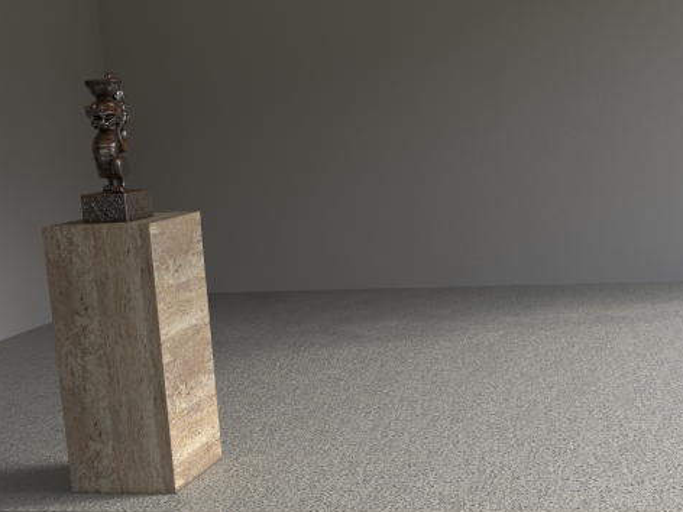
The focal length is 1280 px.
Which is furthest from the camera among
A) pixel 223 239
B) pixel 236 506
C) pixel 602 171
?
pixel 223 239

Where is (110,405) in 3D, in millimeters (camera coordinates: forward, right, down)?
(3345, -588, 386)

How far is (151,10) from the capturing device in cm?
692

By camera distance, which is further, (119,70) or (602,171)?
(119,70)

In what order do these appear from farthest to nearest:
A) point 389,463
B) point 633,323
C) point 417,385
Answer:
1. point 633,323
2. point 417,385
3. point 389,463

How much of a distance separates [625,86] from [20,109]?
288 cm

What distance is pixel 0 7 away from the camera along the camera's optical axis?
20.0ft

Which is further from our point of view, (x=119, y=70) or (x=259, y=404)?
(x=119, y=70)

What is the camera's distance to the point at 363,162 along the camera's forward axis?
6.71m

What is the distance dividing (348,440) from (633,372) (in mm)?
1170

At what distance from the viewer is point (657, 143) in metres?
6.28

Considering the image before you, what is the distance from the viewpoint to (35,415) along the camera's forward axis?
436cm

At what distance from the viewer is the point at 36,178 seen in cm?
631

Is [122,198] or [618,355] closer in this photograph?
[122,198]

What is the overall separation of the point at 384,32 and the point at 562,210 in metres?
1.27

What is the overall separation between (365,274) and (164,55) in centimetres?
155

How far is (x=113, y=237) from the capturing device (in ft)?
10.8

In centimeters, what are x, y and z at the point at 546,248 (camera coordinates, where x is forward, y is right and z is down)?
(650, 104, -4)

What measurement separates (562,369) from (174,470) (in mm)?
1674

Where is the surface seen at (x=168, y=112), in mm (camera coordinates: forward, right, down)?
(6972, -903, -753)

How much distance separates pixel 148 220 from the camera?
335 centimetres

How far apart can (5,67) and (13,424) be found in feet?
7.75

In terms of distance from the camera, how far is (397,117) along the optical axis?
6.63 meters
